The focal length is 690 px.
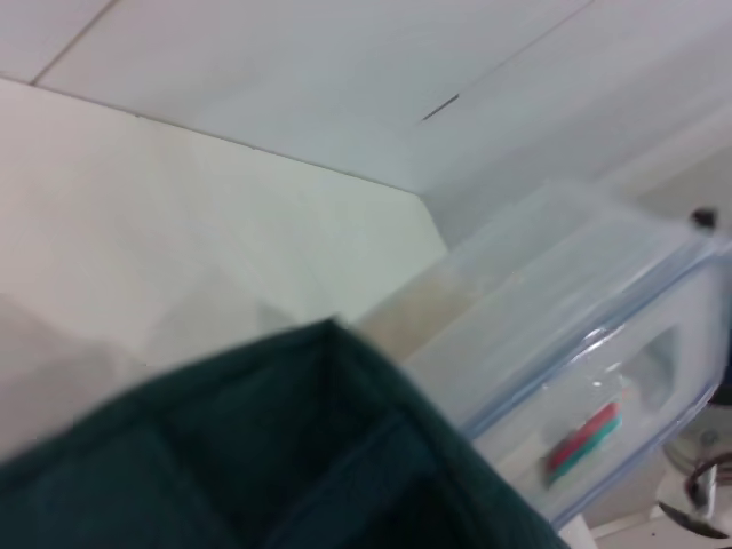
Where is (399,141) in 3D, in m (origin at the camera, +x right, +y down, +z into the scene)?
(0.043, -0.144, 0.732)

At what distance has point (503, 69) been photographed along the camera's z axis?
663 millimetres

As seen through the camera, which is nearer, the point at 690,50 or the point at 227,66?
the point at 227,66

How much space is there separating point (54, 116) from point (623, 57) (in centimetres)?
58.7

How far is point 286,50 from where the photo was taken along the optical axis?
0.494 metres

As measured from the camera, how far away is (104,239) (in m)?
0.408

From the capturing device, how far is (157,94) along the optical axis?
48.3 cm

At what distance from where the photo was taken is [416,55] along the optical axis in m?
0.571

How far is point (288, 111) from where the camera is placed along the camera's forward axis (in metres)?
0.577

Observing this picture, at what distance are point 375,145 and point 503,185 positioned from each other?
1.226 feet

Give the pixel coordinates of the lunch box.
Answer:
(573,366)

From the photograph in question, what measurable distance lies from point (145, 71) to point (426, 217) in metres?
0.525

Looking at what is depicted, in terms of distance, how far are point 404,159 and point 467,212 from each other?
13.02 inches

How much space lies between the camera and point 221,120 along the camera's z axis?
1.801 feet

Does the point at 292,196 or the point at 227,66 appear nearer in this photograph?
the point at 227,66

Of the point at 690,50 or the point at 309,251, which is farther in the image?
the point at 690,50

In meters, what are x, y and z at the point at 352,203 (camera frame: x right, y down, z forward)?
(-0.006, -0.080, 0.745)

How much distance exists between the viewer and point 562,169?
1070mm
